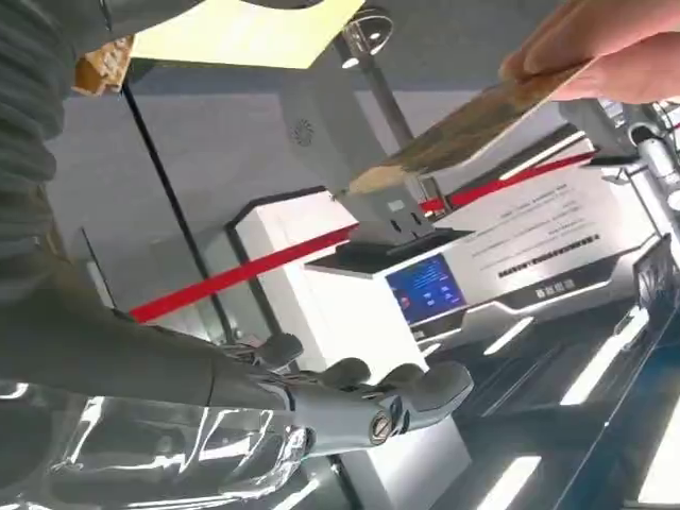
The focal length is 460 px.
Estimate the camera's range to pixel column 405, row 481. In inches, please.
About 138.1 inches
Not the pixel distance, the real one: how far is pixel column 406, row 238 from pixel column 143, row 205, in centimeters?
About 188.7 centimeters
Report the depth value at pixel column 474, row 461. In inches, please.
About 154.6 inches
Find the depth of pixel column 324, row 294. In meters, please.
About 3.775 meters
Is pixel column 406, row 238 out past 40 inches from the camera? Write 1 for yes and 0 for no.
1
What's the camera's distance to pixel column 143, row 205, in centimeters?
About 270.4 centimeters
